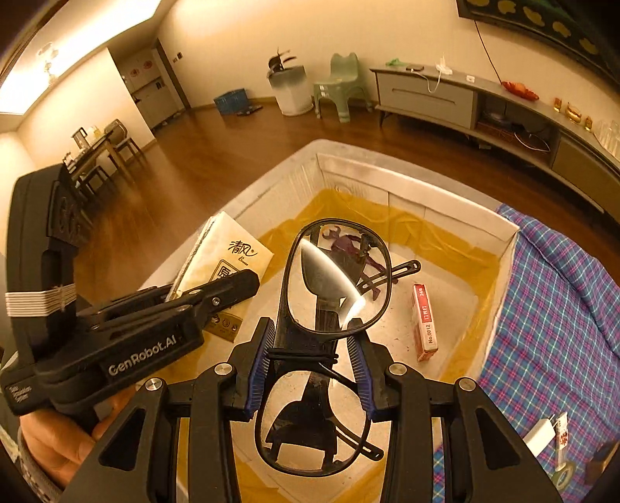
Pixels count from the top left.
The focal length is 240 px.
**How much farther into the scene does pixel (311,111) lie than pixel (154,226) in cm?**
42 centimetres

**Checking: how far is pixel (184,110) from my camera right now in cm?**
376 centimetres

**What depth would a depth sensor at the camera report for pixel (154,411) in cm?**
5 centimetres

